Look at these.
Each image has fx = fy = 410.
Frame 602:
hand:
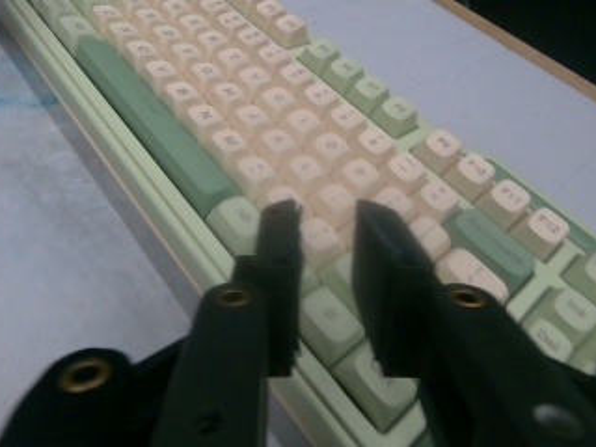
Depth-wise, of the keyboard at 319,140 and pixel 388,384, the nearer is pixel 388,384.
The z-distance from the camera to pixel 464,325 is 65 millimetres.
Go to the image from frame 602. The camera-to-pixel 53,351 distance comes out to 131 millimetres.
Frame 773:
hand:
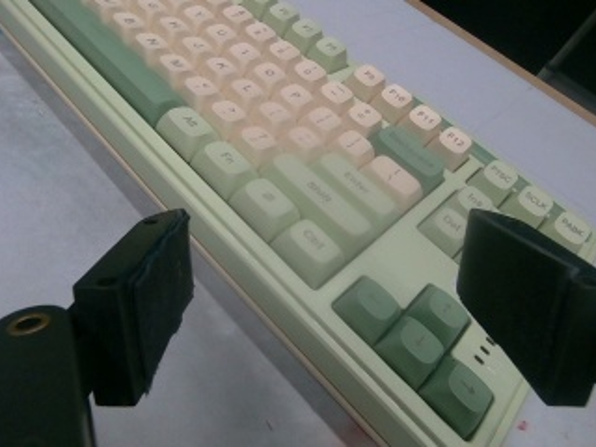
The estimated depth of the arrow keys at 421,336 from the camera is 131 millimetres.
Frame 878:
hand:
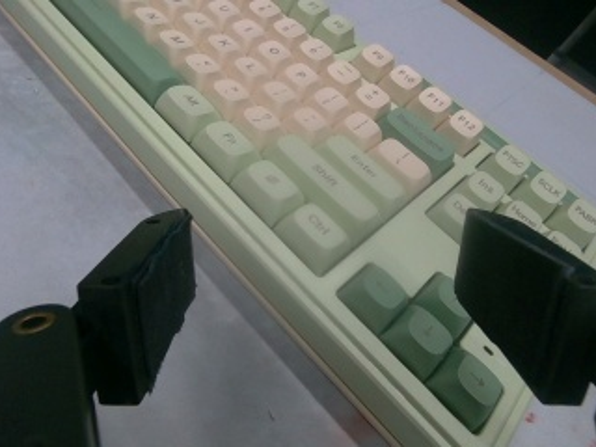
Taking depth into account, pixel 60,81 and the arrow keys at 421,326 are 183 millimetres apart.
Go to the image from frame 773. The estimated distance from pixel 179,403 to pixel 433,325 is 86 millimetres.
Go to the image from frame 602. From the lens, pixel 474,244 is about 159 millimetres away.
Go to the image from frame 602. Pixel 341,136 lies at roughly 189 millimetres from the camera.
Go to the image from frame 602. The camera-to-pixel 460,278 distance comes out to 149 millimetres.
